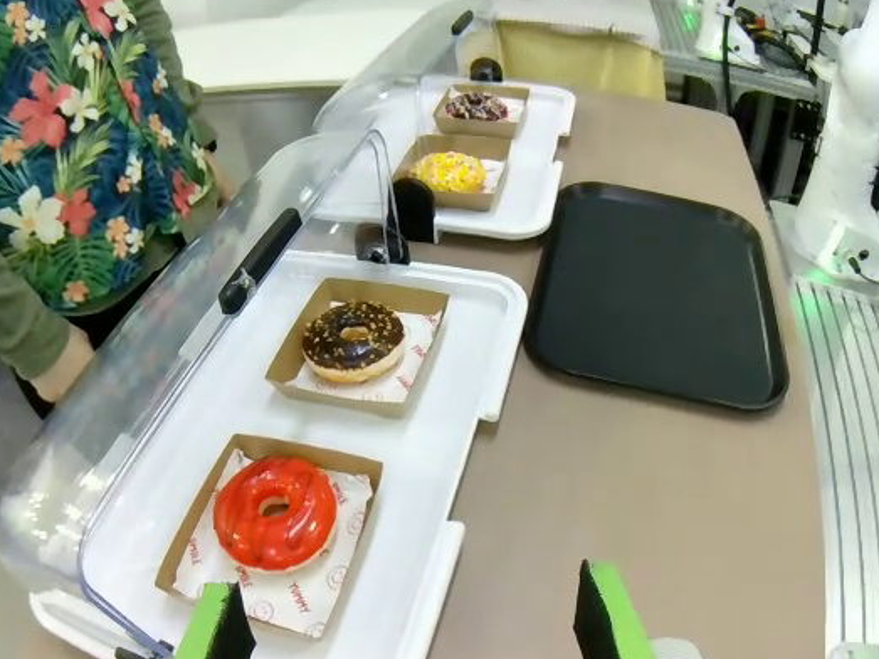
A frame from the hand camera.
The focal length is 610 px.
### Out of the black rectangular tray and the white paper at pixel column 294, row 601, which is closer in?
white paper

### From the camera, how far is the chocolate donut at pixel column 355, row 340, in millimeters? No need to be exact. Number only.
540

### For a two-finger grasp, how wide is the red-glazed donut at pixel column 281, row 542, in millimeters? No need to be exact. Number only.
88

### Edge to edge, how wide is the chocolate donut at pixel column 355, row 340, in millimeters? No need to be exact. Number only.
91

